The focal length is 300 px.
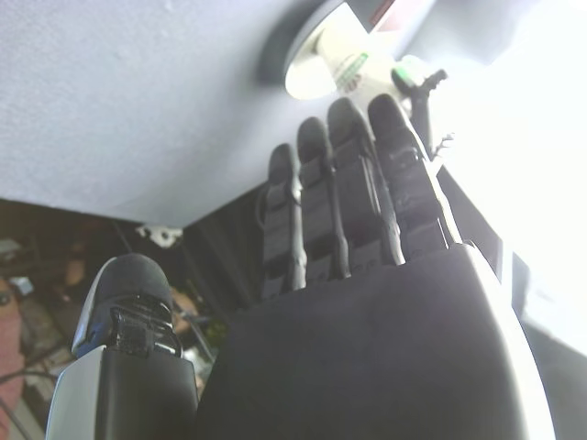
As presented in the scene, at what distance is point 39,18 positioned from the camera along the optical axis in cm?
17.1

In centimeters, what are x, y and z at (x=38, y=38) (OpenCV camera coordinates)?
(-17.1, -12.1, 18.0)

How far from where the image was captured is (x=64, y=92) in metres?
0.228

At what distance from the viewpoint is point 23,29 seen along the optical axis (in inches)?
6.67

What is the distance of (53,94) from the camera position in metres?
0.224

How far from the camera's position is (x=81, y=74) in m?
0.223

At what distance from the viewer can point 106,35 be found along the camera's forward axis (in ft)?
0.681

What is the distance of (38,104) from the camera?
0.222m

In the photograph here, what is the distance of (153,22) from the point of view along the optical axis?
22.3 centimetres

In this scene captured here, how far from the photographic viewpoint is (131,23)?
0.694ft
